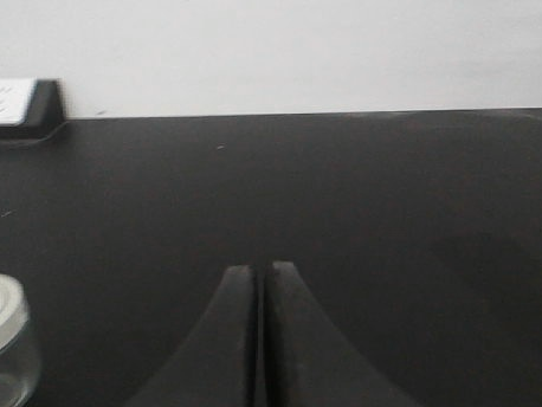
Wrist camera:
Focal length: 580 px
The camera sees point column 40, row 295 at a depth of 544 mm.
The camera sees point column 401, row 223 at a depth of 621 mm.
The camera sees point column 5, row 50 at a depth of 903 mm.
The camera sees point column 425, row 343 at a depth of 467 mm.
